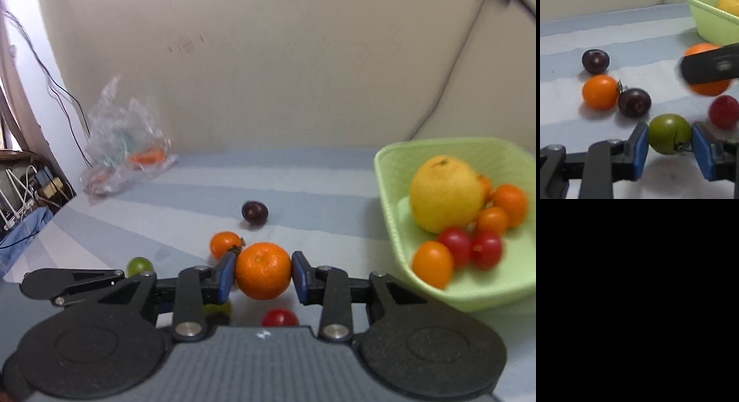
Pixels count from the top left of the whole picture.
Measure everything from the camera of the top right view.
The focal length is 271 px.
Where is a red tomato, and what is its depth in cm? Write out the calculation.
Position in the image: (724, 110)
Endpoints: (715, 126), (735, 99)
Span in the image = √((735 - 715)² + (126 - 99)²) = 34 px
Actual span ≈ 2.5 cm
Distance from the camera = focal length · actual span / span in the image = 271 · 2.5 / 34 = 19.9 cm
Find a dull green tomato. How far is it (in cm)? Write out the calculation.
Position in the image: (669, 132)
Endpoints: (670, 113), (670, 155)
Span in the image = 155 - 113 = 42 px
Actual span ≈ 2.3 cm
Distance from the camera = focal length · actual span / span in the image = 271 · 2.3 / 42 = 14.8 cm
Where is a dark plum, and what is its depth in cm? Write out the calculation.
Position in the image: (634, 102)
Endpoints: (617, 103), (651, 103)
Span in the image = 651 - 617 = 34 px
Actual span ≈ 2.6 cm
Distance from the camera = focal length · actual span / span in the image = 271 · 2.6 / 34 = 20.7 cm
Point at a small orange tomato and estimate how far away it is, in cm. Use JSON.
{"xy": [600, 90], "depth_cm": 20.4}
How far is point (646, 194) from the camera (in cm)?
15.1
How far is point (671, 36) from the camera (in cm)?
34.0
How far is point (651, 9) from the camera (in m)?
0.427
